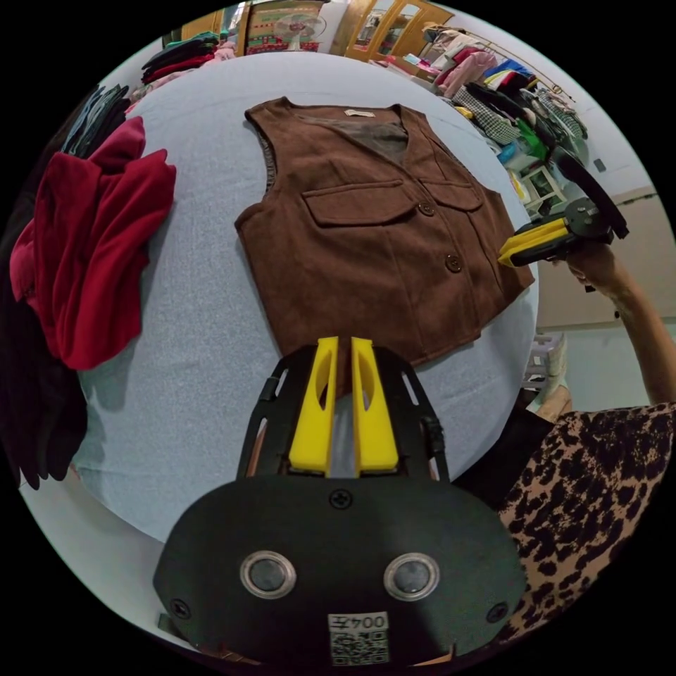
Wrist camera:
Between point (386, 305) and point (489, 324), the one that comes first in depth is point (386, 305).
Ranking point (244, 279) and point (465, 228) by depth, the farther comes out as point (465, 228).
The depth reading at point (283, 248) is 16.5cm.
